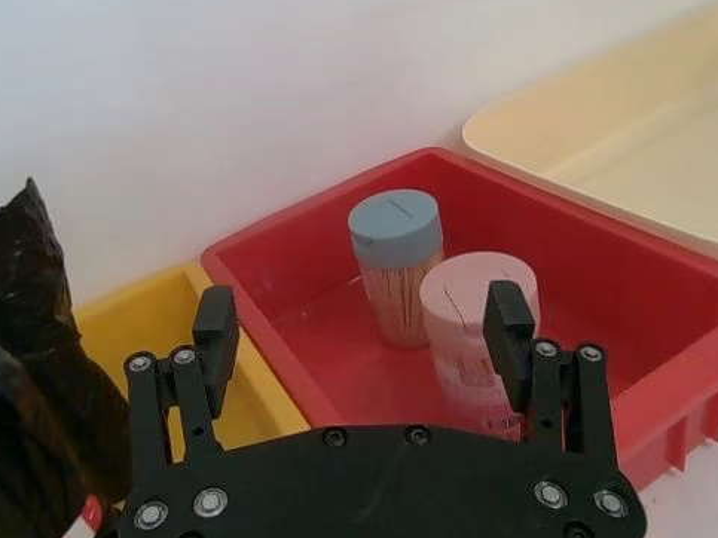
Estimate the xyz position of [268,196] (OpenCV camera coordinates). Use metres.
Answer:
(-0.058, -0.047, 0.375)

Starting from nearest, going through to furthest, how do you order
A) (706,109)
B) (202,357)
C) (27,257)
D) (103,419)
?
(202,357), (27,257), (103,419), (706,109)

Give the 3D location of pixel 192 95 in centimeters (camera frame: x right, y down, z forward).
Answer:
(-9.5, -9.9, 32.8)

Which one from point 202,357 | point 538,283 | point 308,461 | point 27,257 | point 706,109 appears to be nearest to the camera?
point 308,461

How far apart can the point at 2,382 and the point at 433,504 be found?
0.122 m

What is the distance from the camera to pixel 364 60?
0.364 meters

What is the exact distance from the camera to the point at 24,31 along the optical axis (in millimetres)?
279

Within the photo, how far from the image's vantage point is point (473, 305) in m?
0.240

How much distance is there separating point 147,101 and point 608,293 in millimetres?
265

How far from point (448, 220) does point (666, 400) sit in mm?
221

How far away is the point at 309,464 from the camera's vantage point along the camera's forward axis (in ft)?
0.362

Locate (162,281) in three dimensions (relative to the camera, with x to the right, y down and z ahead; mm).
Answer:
(-115, 7, 342)

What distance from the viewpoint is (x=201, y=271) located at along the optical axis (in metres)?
0.338

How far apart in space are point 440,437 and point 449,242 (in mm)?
296

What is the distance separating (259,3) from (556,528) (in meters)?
0.308

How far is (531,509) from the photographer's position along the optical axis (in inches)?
4.03

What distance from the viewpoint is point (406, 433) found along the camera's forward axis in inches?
4.57

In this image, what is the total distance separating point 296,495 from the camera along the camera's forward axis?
105 mm

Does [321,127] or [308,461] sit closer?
[308,461]

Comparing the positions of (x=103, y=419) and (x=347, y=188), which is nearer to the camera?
(x=103, y=419)

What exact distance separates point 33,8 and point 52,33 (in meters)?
0.014

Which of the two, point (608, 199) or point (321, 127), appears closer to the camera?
point (321, 127)

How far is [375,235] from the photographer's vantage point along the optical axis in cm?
30.1
